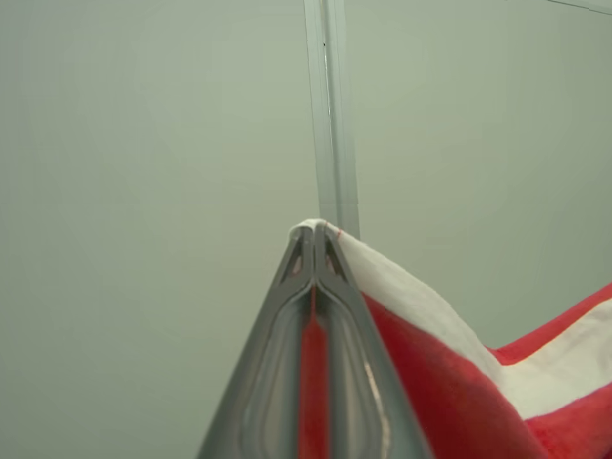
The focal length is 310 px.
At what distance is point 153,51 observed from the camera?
1.407 ft

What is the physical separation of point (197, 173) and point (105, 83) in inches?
6.73

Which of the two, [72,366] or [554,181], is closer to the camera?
[72,366]

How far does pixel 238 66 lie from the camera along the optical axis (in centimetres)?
46.5

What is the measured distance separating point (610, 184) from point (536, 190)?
23.4 centimetres

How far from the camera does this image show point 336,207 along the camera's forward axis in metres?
0.516

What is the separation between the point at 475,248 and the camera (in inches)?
23.55

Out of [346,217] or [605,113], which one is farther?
[605,113]

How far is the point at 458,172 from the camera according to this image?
0.584 metres

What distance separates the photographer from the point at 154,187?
17.01 inches

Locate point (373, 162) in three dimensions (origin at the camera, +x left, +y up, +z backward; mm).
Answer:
(-117, 116, -537)

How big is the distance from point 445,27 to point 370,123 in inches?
9.64

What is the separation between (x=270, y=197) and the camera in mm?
481

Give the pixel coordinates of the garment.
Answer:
(451, 357)

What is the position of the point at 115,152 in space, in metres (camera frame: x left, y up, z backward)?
(0.260, 0.106, -0.416)

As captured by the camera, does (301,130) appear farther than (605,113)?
No

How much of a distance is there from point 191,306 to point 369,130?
40.3cm

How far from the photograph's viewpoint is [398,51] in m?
0.541
